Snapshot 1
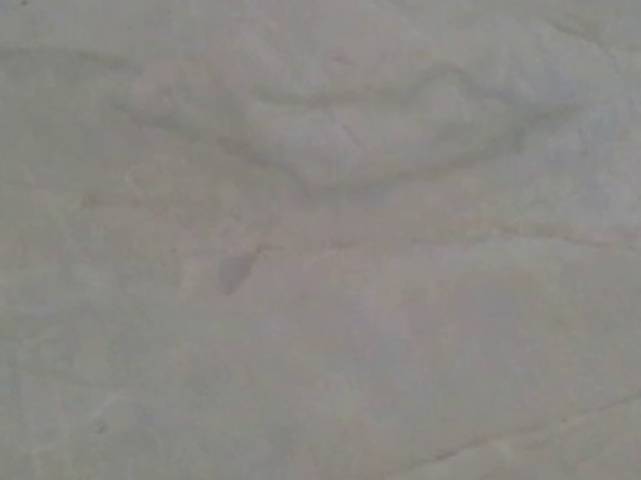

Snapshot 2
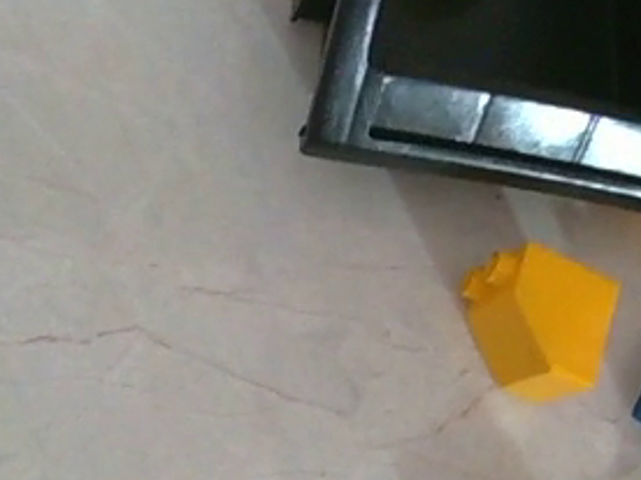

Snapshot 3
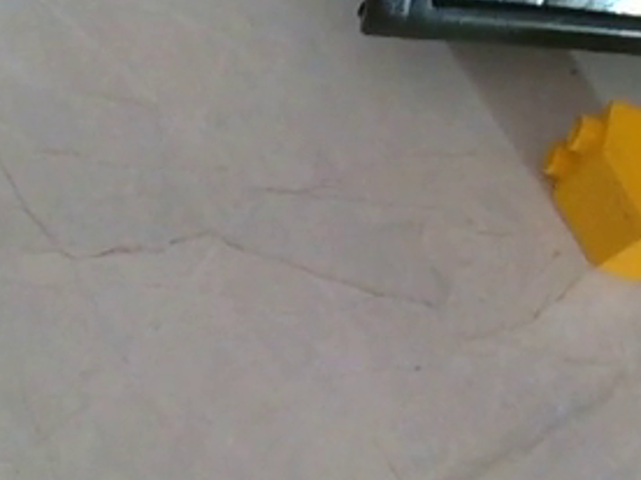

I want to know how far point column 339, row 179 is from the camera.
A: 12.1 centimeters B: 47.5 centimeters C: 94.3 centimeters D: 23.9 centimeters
D: 23.9 centimeters
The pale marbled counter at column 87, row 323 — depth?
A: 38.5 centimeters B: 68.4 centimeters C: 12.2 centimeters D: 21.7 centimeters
D: 21.7 centimeters
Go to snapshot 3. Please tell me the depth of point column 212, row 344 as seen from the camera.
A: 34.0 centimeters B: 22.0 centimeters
B: 22.0 centimeters
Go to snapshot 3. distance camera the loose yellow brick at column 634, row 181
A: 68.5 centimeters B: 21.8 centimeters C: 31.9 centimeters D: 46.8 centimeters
B: 21.8 centimeters
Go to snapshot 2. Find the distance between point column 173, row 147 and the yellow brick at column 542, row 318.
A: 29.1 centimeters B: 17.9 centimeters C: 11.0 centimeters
C: 11.0 centimeters
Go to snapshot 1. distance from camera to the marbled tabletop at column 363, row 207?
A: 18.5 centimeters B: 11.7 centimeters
A: 18.5 centimeters
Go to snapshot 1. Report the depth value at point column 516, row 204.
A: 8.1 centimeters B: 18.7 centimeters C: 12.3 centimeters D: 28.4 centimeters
B: 18.7 centimeters
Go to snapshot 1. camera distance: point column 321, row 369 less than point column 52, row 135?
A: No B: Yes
B: Yes
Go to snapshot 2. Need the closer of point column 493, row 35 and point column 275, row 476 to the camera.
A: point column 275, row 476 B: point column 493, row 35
A: point column 275, row 476
